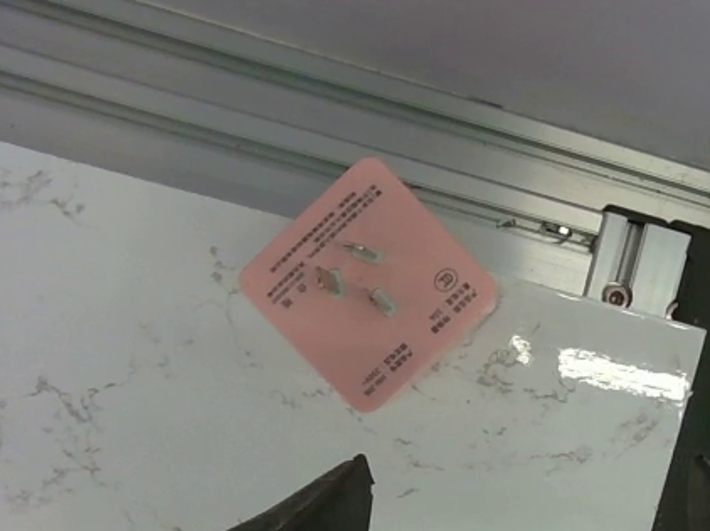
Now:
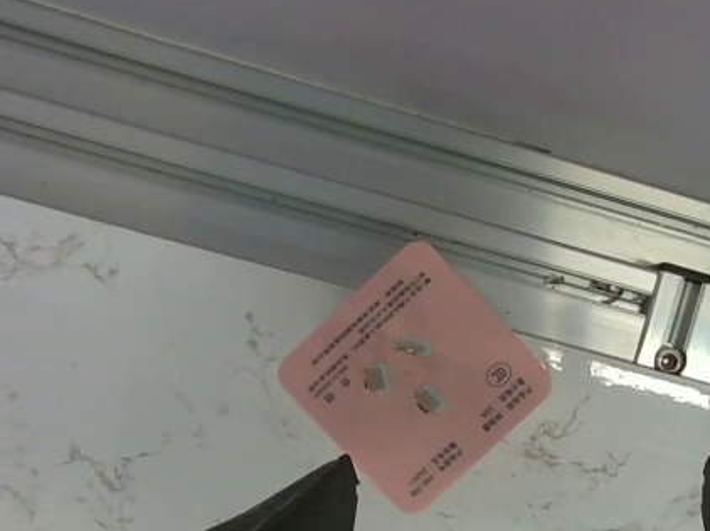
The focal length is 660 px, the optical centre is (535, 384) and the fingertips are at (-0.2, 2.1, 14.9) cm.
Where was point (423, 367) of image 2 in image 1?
[374, 273]
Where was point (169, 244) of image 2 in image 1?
[133, 181]
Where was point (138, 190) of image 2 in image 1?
[105, 134]
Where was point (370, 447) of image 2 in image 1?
[326, 348]
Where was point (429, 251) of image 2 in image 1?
[380, 166]
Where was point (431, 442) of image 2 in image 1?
[383, 343]
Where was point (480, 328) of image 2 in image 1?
[428, 237]
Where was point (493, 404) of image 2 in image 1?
[441, 307]
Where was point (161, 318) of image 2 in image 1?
[127, 252]
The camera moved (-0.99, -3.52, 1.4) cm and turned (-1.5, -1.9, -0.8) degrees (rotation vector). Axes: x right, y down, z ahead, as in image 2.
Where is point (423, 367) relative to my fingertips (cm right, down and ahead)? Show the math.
Same point in image 1: (374, 273)
Lens distortion: small
Without the rotation = (374, 273) rotated by (1.5, 1.9, 0.8) degrees = (398, 254)
Parallax in y = 254 - 367 = -113 px
Pixels from centre = 254 - 384 = -130 px
Depth = (focal length * move down - pixels from centre * move ahead) / parallax = (660 * (-3.52) - (-130) * 1.4) / (-113) = (-2323.2 - (-182)) / (-113) = -2141.2 / (-113) = 18.9 cm
Right of the camera = (x - centre x) * depth / focal length = (423 - 535) * 18.9 / 660 = -3.2 cm
Down from the camera = (y - centre y) * depth / focal length = (367 - 384) * 18.9 / 660 = -0.5 cm
Offset = (right, down, depth) - fingertips = (-3.2, -0.5, 18.9) - (-0.2, 2.1, 14.9) = (-3.0, -2.6, 4.0) cm
Between the fingers? no
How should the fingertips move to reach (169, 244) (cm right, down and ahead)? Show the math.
Same point in image 1: (133, 181)
Lens distortion: small
Without the rotation = (133, 181) rotated by (1.5, 1.9, 0.8) degrees = (162, 161)
Parallax in y = 161 - 244 = -83 px
Pixels from centre = 161 - 384 = -223 px
Depth = (focal length * move down - pixels from centre * move ahead) / parallax = (660 * (-3.52) - (-223) * 1.4) / (-83) = (-2323.2 - (-312.2)) / (-83) = -2011 / (-83) = 24.2 cm
Right of the camera ~ -13.6 cm
Down from the camera ~ -5.2 cm
Offset = (right, down, depth) - fingertips = (-13.6, -5.2, 24.2) - (-0.2, 2.1, 14.9) = (-13.4, -7.3, 9.3) cm
Between the fingers? no
